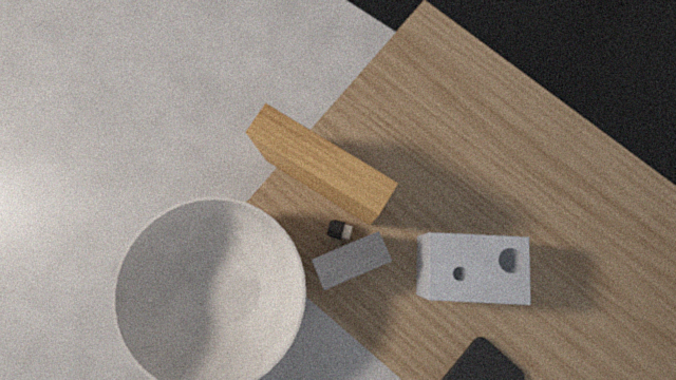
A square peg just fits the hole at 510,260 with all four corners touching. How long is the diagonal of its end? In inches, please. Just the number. 1
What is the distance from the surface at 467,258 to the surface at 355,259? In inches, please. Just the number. 4
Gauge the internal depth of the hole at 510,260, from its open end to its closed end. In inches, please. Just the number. 1
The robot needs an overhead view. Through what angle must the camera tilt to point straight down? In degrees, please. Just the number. 9
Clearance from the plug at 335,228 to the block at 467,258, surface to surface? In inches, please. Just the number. 3
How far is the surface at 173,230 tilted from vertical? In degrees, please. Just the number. 31
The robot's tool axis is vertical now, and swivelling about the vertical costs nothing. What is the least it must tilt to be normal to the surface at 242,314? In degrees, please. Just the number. 2
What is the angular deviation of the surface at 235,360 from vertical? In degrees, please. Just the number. 40
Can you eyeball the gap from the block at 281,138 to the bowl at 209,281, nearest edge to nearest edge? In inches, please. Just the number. 2
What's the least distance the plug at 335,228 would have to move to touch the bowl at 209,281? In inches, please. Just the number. 2
